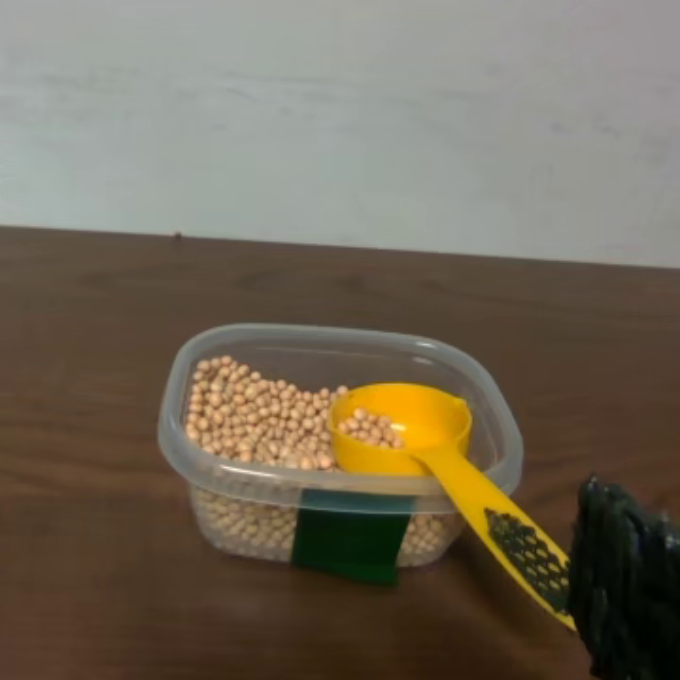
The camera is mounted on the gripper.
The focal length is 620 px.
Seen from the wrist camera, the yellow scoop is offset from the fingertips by 0.09 m right.
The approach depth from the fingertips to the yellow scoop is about 0.18 m.
